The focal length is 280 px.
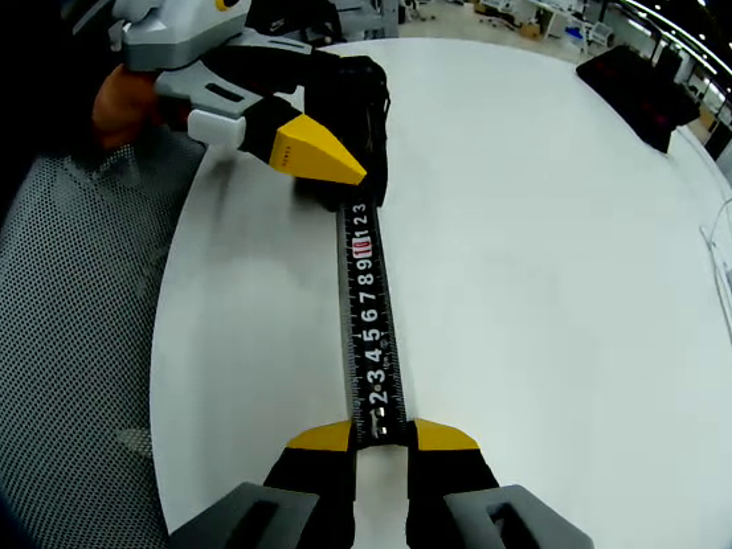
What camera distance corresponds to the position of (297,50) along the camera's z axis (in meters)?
0.15

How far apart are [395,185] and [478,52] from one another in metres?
0.32

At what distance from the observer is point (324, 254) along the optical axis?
16.6cm

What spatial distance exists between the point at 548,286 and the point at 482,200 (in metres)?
0.07

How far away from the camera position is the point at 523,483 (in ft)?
0.32

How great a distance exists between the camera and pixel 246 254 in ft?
0.57

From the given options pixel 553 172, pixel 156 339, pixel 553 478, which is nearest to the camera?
pixel 553 478

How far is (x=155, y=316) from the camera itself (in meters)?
0.16

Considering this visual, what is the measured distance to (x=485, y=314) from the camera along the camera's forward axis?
140mm

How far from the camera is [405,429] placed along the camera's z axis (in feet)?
0.34

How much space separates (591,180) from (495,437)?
216 millimetres

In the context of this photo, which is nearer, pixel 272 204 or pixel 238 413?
pixel 238 413

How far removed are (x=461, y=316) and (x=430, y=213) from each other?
2.68 inches

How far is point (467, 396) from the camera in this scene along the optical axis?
0.405 feet

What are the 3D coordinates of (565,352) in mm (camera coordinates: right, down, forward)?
(112, 44, 124)

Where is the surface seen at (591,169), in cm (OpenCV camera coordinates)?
(19.8, -9.6, 17.8)

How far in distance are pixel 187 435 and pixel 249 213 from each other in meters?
0.16

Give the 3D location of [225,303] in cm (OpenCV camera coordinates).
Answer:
(-8.8, 1.8, 16.0)

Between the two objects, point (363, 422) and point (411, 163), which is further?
point (411, 163)

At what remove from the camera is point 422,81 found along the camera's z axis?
0.25 m

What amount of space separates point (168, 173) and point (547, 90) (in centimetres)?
43.9

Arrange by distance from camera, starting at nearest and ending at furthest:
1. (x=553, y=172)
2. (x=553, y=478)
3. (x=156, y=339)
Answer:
(x=553, y=478) < (x=156, y=339) < (x=553, y=172)

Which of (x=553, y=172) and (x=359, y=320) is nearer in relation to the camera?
(x=359, y=320)
